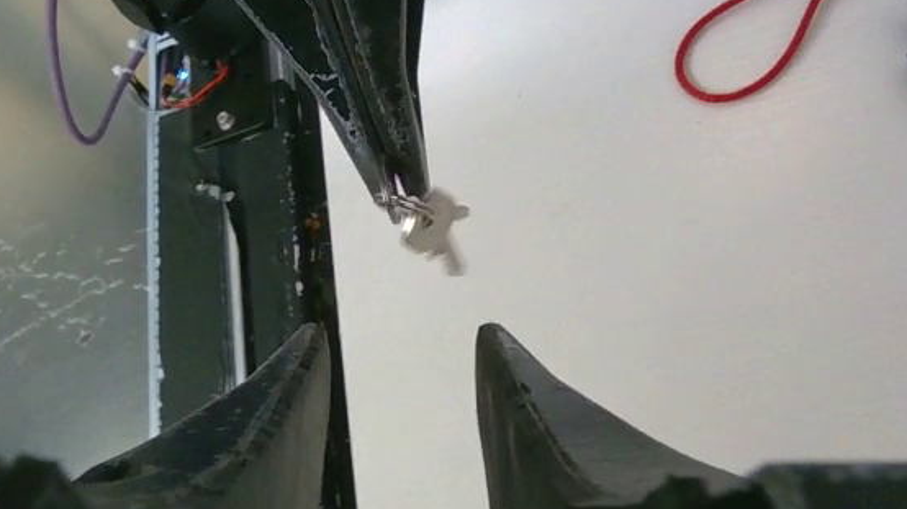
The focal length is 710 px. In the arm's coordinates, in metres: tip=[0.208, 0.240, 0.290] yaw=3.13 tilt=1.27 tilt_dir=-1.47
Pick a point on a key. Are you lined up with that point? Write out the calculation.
Key: at (429, 223)
Where the gripper would land, going straight down: (579, 453)
Offset right in the image: about 0.004 m
Offset up in the image: about 0.029 m
Image right, in the arm's axes = (cos(yaw), sin(yaw)) = (cos(3.13), sin(3.13)) = (-1.000, 0.012)
Image up, in the arm's axes = (-sin(yaw), cos(yaw)) = (-0.012, -1.000)
Move = offset right * image right + offset up * image up = 0.004 * (-1.000, 0.012) + 0.029 * (-0.012, -1.000) = (-0.004, -0.029) m
Target = tip + move = (0.208, 0.240) + (-0.004, -0.029) = (0.204, 0.211) m
Length of the move = sqrt((-0.004)^2 + (-0.029)^2) = 0.029 m
Lined up (within 0.02 m)? 0.029 >= 0.02, so no
